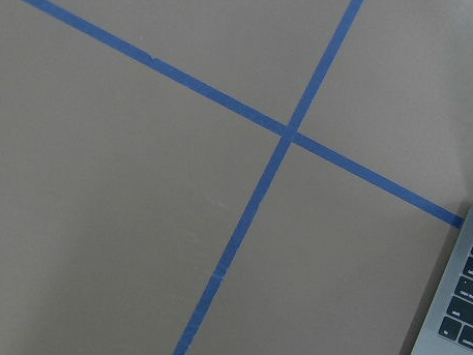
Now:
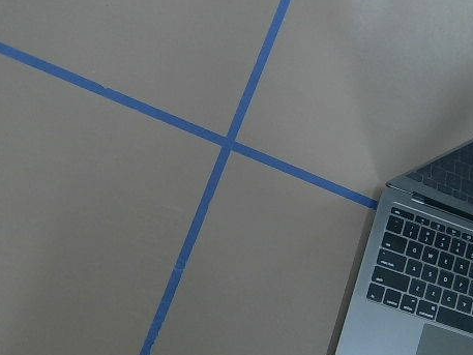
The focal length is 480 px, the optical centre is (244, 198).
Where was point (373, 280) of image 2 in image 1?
[448, 314]
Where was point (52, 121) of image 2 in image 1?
[89, 92]
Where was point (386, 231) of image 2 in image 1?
[470, 255]
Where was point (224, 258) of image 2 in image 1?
[271, 268]
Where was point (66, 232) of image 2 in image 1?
[94, 220]
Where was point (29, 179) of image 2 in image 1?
[58, 156]
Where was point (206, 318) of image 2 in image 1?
[244, 336]
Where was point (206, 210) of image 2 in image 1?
[256, 210]
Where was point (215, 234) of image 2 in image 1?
[264, 239]
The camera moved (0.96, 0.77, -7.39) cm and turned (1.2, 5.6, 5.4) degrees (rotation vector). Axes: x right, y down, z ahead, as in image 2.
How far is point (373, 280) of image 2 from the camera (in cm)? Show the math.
In image 1: (448, 314)
Lens distortion: small
Without the rotation = (448, 314) rotated by (-1.2, -5.6, -5.4) degrees = (406, 303)
Shift in x = 406 - 373 = 33 px
Pixels from centre = 406 - 244 = 162 px
Depth = (focal length × move right - pixels from centre × move ahead) / shift = (480 × 0.96 - 162 × (-7.39)) / 33 = (460.8 - (-1197.18)) / 33 = 1657.98 / 33 = 50.2 cm
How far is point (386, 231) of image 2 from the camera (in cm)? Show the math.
In image 1: (470, 255)
Lens distortion: small
Without the rotation = (470, 255) rotated by (-1.2, -5.6, -5.4) degrees = (420, 244)
Shift in x = 420 - 386 = 34 px
Pixels from centre = 420 - 244 = 176 px
Depth = (focal length × move right - pixels from centre × move ahead) / shift = (480 × 0.96 - 176 × (-7.39)) / 34 = (460.8 - (-1300.64)) / 34 = 1761.44 / 34 = 51.8 cm
